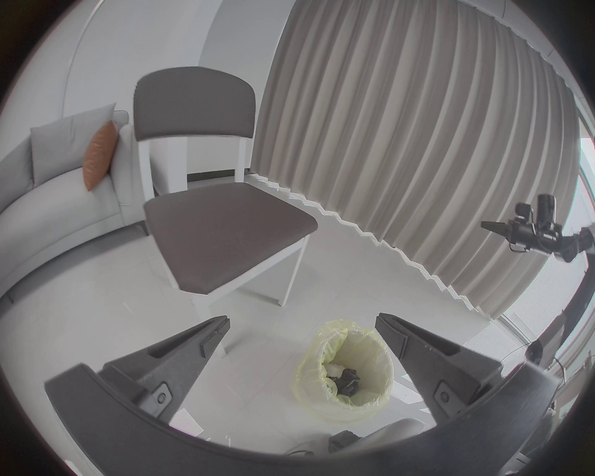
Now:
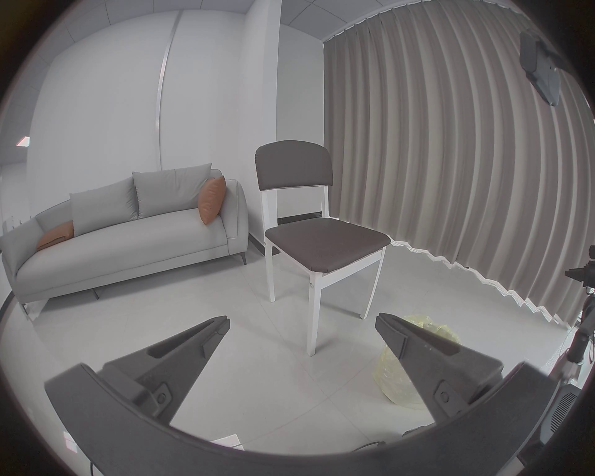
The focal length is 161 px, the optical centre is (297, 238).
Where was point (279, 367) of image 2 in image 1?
hidden
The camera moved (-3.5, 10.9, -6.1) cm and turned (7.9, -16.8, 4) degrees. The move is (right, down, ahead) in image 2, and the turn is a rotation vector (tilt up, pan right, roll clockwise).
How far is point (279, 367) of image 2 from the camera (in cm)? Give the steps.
Match in image 1: hidden, so can't triangulate
Depth by eye ≈ 50.8 cm
